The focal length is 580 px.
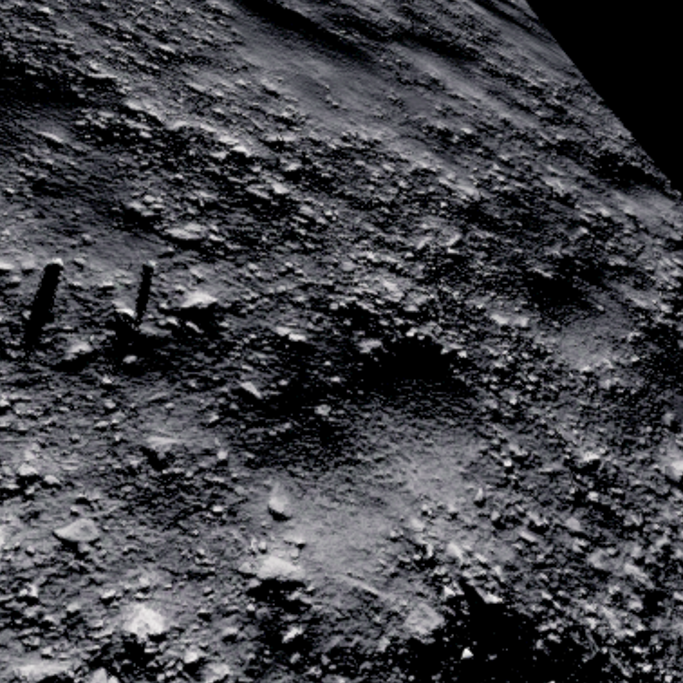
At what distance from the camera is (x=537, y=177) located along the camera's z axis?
4.20m

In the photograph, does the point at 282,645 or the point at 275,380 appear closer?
the point at 282,645

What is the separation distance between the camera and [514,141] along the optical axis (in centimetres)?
444

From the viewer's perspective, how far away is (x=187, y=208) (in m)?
2.44

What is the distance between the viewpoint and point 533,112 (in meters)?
5.09

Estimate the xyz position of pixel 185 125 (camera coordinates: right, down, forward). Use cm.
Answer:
(-78, -109, 277)

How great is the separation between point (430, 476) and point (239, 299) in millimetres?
973

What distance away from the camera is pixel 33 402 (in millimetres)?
1727

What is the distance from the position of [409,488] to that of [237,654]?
76 centimetres

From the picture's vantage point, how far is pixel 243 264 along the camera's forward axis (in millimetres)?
2392

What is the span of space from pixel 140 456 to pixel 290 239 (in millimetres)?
1205

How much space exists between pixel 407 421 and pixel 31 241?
4.98 feet

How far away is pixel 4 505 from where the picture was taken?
1560 millimetres

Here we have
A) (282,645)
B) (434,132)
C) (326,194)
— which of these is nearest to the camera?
(282,645)

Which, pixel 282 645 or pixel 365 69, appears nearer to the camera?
pixel 282 645

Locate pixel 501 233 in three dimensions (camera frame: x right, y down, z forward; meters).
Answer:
(0.98, -0.67, 3.45)

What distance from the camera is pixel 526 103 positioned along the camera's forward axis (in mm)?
5166

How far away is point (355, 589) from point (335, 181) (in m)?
1.99

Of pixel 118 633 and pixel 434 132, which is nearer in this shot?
pixel 118 633

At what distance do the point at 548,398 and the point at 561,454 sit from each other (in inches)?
11.1

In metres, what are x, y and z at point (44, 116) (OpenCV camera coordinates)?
(-1.29, -0.98, 2.40)

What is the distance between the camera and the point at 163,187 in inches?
96.7

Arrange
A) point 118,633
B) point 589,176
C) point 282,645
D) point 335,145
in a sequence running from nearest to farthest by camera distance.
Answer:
point 118,633 → point 282,645 → point 335,145 → point 589,176
